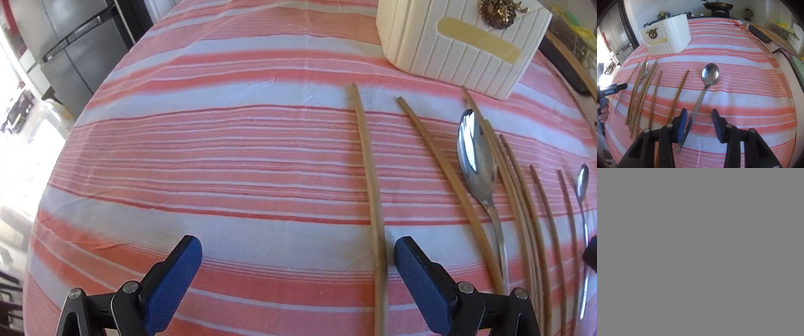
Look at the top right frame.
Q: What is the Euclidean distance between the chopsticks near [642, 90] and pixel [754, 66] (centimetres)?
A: About 29.7 centimetres, straight-line.
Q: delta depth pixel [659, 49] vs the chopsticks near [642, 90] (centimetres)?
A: My estimate is 5.9 centimetres.
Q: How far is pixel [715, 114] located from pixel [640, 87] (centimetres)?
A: roughly 20.2 centimetres
